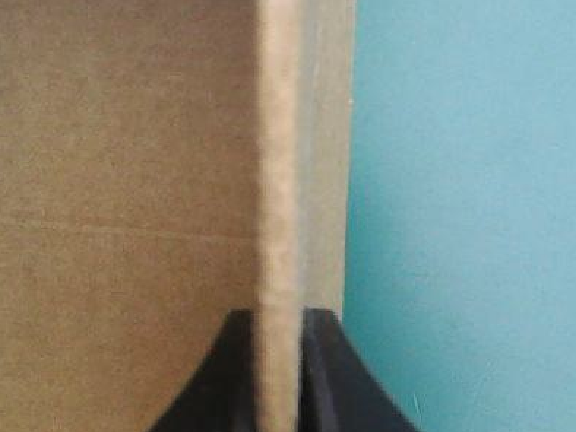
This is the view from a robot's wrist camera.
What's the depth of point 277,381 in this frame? ~9.9 cm
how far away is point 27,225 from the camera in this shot ~19.0 cm
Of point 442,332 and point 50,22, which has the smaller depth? point 50,22
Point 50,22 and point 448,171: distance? ~21.1 cm
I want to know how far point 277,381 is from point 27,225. ~11.5 cm
